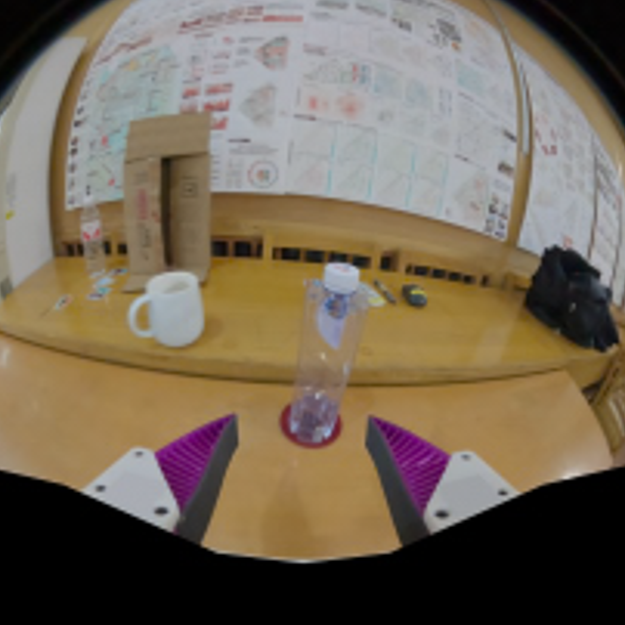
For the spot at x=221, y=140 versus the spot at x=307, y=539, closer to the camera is the spot at x=307, y=539.
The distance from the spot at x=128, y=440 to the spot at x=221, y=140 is 74.4 cm.
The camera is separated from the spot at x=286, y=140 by 63.8 cm.
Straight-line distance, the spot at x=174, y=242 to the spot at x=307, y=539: 68.7 cm.
